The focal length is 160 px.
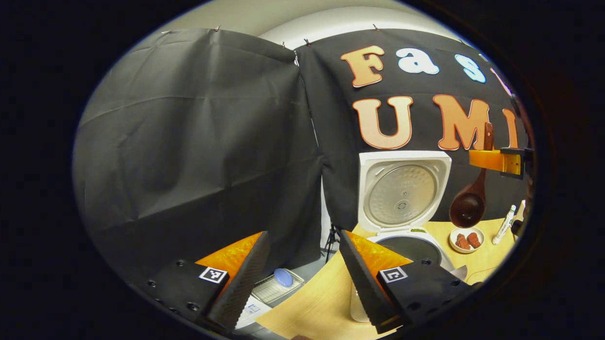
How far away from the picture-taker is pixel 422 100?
0.524m

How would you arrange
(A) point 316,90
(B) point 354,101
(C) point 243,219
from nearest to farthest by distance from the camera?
(C) point 243,219, (B) point 354,101, (A) point 316,90

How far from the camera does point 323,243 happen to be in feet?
4.610

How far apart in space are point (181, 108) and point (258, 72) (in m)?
0.514

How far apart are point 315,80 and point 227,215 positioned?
42.46 inches

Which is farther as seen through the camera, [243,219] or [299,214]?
[299,214]

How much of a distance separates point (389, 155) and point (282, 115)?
2.108 ft

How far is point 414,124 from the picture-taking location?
0.599m

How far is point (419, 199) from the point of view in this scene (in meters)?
0.316

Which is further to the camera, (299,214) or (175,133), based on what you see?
(299,214)

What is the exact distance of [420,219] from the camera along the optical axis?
33.2 cm

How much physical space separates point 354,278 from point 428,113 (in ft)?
2.737

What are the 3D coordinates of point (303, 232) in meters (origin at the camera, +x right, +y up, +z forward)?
(0.005, -0.525, 1.061)

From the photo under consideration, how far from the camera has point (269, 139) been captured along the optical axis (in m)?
0.704

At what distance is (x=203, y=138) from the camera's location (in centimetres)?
43.9

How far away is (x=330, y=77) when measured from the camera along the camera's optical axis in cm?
87.5

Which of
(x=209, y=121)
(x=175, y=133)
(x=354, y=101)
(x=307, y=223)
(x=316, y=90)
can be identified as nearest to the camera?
(x=175, y=133)

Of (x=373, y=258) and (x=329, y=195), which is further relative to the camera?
(x=329, y=195)

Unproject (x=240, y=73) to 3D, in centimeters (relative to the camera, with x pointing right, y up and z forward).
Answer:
(-30.4, 53.9, 57.3)

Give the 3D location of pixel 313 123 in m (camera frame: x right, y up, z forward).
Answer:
(0.075, 0.364, 1.022)

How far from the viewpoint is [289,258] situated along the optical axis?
1.060m

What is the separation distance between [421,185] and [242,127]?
2.112 ft

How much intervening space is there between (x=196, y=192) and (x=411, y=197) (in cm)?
63.5
